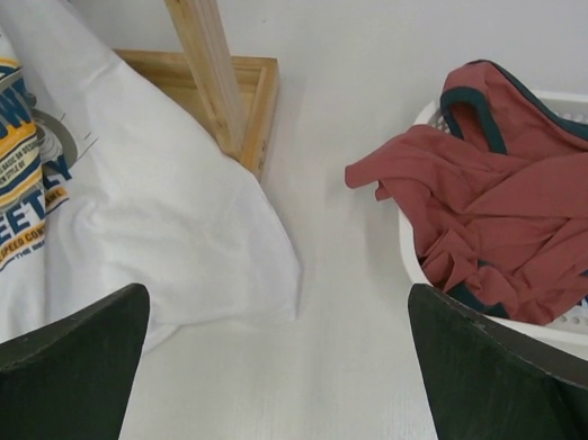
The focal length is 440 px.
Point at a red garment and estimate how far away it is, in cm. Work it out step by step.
Location: (517, 206)
Edges: (470, 291), (545, 107)
Span in the image = sqrt((545 - 470)^2 + (291 - 107)^2) = 199 px
True span ≈ 19.2 cm
Depth = focal length * true span / span in the image = 440 * 19.2 / 199 = 42.5 cm
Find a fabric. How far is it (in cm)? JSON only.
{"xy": [134, 199], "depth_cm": 45.2}
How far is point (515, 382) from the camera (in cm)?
8.2
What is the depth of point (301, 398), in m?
0.420
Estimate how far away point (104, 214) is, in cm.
45.3
